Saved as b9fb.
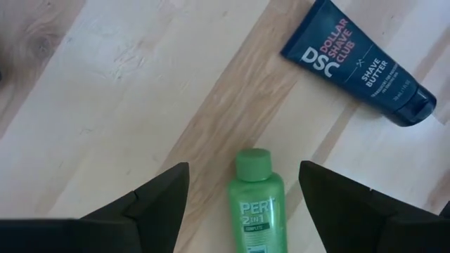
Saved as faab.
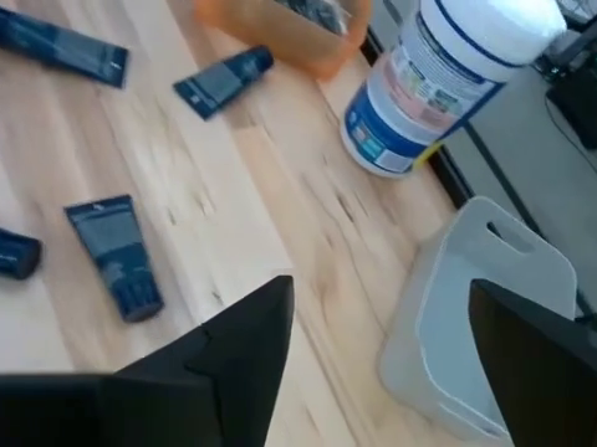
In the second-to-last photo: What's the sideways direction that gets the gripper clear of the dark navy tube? Left.
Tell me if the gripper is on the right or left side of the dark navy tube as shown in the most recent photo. Right.
